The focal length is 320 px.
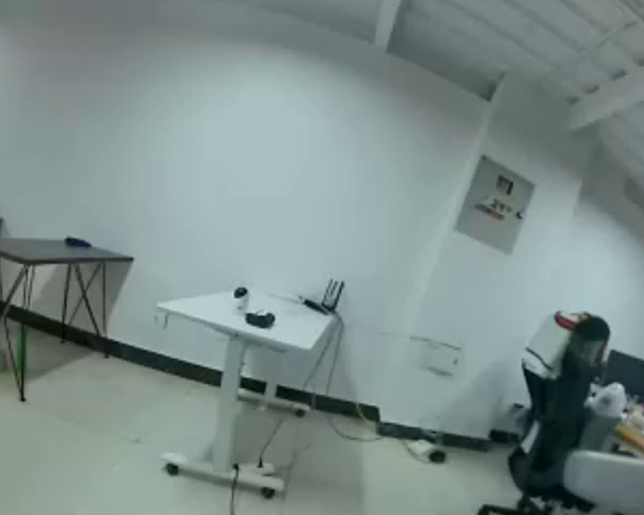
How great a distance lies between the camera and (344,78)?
2348mm

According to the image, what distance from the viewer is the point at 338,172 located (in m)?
2.323

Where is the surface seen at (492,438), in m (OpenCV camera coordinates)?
(1.257, 1.398, 1.987)

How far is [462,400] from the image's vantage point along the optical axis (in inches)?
77.59

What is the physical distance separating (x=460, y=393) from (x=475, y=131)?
77.04 inches

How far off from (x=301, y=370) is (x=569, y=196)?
2.343 meters

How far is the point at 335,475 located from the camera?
146.6cm

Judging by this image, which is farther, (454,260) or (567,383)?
(454,260)

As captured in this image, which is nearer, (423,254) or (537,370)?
(537,370)

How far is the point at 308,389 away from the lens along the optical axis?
2226 millimetres

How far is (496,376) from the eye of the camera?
6.435 ft

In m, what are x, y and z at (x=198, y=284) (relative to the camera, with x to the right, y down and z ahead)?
(-0.842, 0.154, 2.368)

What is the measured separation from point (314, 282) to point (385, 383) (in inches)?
33.67

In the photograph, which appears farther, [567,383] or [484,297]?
[484,297]

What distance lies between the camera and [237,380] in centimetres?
129.1

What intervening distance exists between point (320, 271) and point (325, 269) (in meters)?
0.032

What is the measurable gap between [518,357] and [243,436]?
1.923 m

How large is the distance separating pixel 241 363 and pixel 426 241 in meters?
1.508

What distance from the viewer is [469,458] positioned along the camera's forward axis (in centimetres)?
178.3

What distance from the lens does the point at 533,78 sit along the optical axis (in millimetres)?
2013

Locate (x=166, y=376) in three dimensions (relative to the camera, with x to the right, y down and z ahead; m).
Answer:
(-1.135, 0.748, 2.283)
